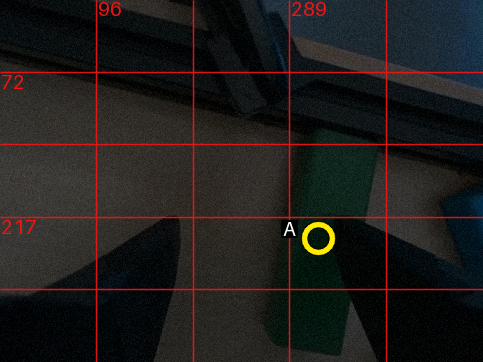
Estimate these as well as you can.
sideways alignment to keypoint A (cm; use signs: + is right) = 2.2
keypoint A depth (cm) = 11.0
